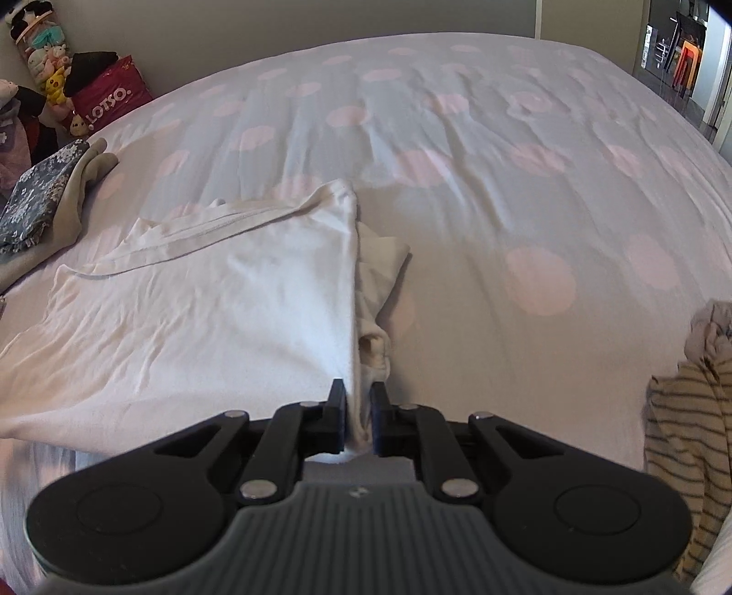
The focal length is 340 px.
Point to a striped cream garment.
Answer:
[686,435]

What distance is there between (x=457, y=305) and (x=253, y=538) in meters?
0.244

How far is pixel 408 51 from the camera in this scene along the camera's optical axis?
0.606m

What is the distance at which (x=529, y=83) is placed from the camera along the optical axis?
18.36 inches

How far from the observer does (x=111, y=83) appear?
104.6 cm

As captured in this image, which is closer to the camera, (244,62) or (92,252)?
(92,252)

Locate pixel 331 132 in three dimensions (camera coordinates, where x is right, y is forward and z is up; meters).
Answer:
(-0.041, 0.427, 0.242)

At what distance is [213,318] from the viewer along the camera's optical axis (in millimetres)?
245

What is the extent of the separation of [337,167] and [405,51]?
19.23 inches

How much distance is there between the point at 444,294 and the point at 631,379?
0.586 ft

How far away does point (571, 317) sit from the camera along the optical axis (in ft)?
0.800

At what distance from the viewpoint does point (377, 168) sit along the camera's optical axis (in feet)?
1.201

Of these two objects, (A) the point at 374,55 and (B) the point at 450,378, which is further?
(A) the point at 374,55

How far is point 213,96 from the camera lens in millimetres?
613

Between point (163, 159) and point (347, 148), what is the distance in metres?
0.338

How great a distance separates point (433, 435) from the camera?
0.080 m

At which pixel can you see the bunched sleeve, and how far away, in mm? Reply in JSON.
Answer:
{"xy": [380, 275], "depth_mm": 246}

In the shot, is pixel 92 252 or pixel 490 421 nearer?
pixel 490 421

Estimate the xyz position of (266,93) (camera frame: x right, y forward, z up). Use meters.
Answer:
(-0.187, 0.560, 0.422)
